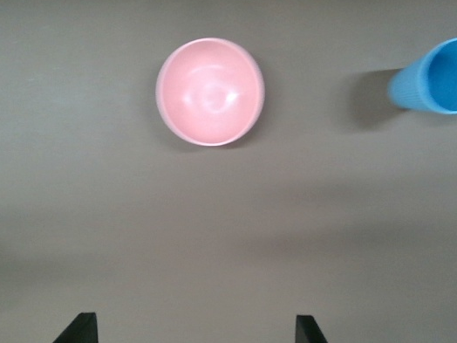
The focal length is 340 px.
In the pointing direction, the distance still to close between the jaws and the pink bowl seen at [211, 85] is 34 cm.
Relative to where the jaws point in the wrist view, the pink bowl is 18 cm up.
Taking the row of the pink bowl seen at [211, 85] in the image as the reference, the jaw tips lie below it.
